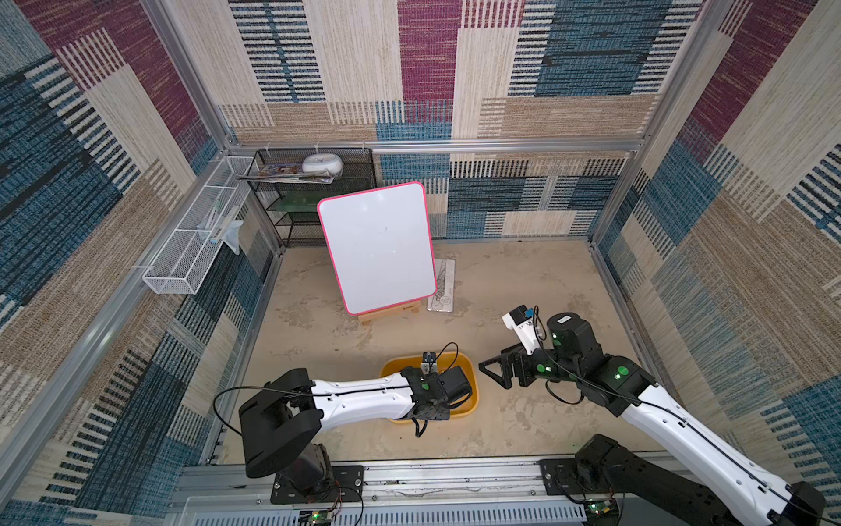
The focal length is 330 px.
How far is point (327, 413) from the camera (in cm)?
45.2
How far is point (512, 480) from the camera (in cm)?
76.6
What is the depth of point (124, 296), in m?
0.598
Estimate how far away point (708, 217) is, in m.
0.770
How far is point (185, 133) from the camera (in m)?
0.802
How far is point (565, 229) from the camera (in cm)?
123.9
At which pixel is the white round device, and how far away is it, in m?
(328, 164), 0.901 m
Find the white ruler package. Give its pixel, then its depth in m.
(442, 300), 1.056 m
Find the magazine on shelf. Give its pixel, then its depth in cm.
(272, 173), 92.5 cm
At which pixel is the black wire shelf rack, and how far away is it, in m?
(290, 183), 0.815 m
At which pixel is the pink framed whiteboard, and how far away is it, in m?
(384, 234), 0.894 m
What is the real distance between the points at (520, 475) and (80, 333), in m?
0.897
